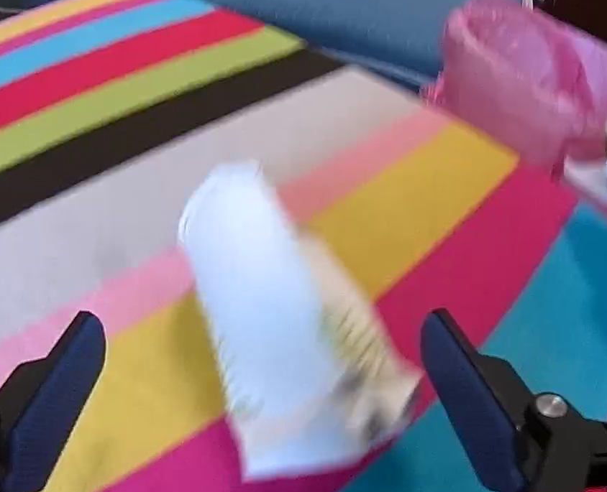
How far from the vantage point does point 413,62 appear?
64.9 centimetres

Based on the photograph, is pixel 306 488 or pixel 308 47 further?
pixel 308 47

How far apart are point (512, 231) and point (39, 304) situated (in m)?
0.20

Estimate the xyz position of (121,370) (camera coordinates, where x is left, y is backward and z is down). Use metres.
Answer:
(0.060, -0.136, 0.043)

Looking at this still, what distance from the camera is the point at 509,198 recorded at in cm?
20.8

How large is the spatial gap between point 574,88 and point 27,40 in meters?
0.53

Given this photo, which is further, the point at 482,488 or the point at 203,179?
the point at 203,179

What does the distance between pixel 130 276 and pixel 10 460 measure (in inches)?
4.23

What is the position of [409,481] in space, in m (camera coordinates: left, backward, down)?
(-0.033, -0.120, 0.073)

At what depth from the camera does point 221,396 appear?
13.5cm

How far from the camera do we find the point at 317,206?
0.636 feet

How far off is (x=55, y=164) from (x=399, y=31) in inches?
24.95

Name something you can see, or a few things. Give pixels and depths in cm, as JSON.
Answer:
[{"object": "white paper wrapper", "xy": [288, 323], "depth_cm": 11.0}, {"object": "bin", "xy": [523, 78], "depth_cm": 24.0}, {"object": "striped tablecloth", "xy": [49, 128], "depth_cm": 21.9}]

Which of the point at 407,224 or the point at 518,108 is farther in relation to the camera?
the point at 518,108

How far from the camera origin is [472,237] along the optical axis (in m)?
0.19

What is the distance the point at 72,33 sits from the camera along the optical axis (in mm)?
309

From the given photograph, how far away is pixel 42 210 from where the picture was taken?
17.8cm

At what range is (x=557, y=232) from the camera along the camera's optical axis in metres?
0.19
